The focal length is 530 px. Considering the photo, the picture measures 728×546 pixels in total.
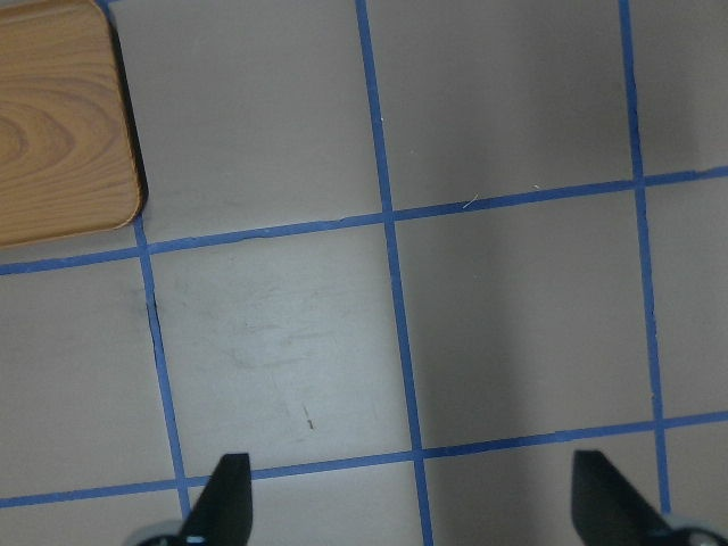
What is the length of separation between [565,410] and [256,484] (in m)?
0.320

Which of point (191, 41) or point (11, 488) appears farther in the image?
point (11, 488)

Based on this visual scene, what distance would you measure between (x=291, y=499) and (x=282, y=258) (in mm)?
246

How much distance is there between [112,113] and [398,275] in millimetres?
315

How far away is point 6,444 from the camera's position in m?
0.534

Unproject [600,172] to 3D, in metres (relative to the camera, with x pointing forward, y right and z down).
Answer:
(0.502, 0.221, -0.095)

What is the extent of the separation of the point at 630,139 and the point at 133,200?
0.479 metres

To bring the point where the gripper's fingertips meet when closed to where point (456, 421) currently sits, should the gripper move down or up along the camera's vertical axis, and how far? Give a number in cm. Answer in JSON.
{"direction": "down", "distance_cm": 9.1}

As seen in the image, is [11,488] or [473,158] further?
[11,488]

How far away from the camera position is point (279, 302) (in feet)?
1.698

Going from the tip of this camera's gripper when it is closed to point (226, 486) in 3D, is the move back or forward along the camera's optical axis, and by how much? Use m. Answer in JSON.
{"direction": "back", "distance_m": 0.034}

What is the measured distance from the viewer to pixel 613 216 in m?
0.506

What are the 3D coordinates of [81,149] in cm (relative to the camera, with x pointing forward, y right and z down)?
(50.5, -27.7, -11.8)

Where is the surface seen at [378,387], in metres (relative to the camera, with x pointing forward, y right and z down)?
(0.523, 0.009, 0.115)

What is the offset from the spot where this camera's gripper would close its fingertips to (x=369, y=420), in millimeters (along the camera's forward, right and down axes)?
(366, -12, 90)

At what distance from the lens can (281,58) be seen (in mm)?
498

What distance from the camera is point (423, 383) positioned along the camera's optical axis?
1.714ft

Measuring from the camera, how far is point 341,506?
1.753 feet

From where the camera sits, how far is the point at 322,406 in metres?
0.526

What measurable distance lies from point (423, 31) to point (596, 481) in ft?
1.501

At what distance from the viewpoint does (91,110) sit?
19.74 inches

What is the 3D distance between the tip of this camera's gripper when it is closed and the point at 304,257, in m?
0.368

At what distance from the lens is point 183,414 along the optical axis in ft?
1.735

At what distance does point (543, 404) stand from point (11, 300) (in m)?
0.538
